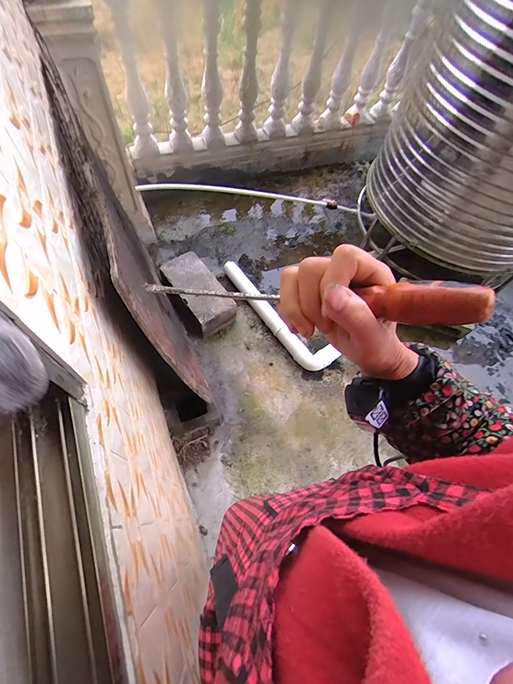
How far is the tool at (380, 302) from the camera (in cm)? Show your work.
Edge pixels: (147, 291), (494, 291)
Physical size parallel to the image plane ≈ 27.8 cm
Size in the image = 494 - 147 = 347 px
Focal length ≈ 330 px
Depth = focal length × physical size / size in the image = 330 × 27.8 / 347 = 26.4 cm
